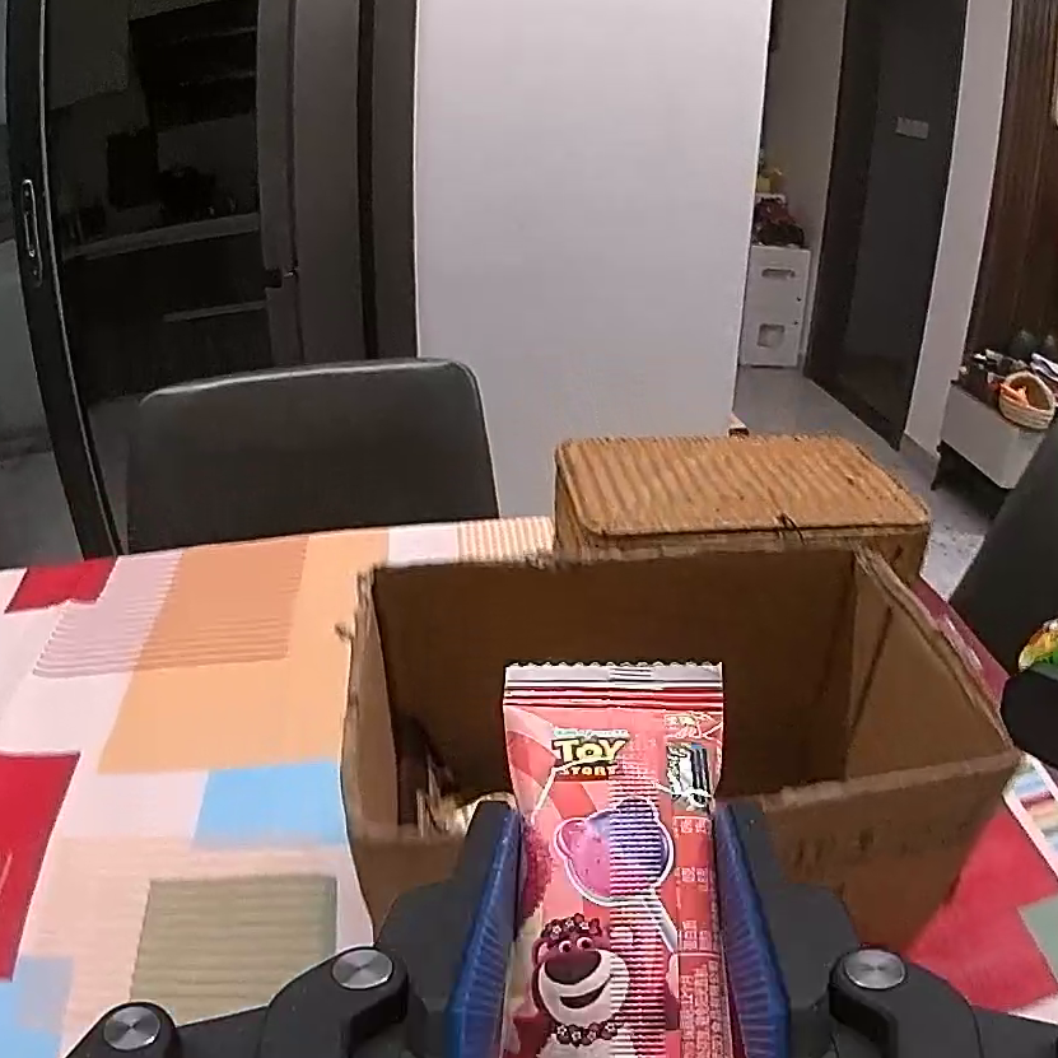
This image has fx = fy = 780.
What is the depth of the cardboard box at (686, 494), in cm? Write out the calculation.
Actual size ≈ 26.9 cm
Edges: (556, 484), (927, 515)
Size in the image = √((927 − 556)² + (515 − 484)²) = 372 px
Distance = focal length × actual size ÷ size in the image = 780 × 26.9 ÷ 372 = 56.4 cm
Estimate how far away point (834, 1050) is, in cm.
6.8
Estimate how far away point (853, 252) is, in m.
3.16
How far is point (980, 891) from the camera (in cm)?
37.8
